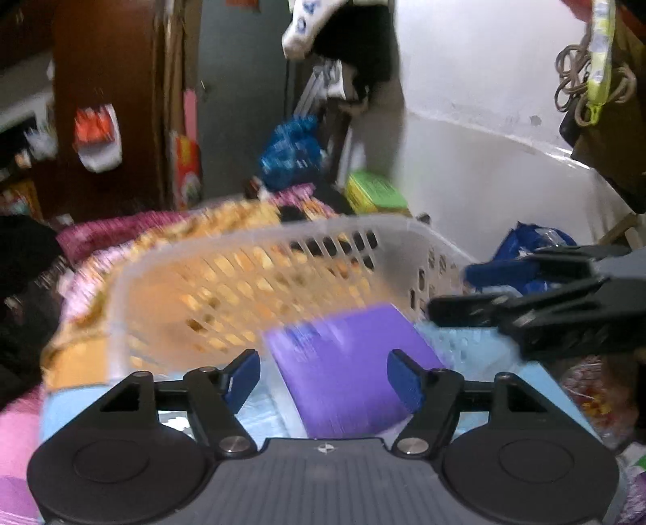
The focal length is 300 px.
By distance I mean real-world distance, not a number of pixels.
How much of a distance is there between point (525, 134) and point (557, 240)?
304mm

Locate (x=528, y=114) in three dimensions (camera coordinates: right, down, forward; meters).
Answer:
(0.558, -0.469, 0.573)

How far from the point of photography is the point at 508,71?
568mm

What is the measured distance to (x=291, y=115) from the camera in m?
2.319

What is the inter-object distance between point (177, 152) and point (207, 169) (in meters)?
0.341

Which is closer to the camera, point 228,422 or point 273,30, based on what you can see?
point 228,422

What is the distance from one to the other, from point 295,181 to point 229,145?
4.126 ft

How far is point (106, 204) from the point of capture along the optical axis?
5.735 ft

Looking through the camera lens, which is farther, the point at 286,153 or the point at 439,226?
the point at 286,153

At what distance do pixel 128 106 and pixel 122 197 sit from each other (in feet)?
2.210

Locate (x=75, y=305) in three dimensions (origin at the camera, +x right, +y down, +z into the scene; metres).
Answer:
(-0.686, 0.049, 0.627)

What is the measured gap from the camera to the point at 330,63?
126.4cm

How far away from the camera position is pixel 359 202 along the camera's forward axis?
44.93 inches

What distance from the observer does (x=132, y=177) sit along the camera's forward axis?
69.03 inches

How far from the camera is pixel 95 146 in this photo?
1.448 m

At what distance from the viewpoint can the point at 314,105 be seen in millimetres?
1495

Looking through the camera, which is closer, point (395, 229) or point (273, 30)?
point (395, 229)
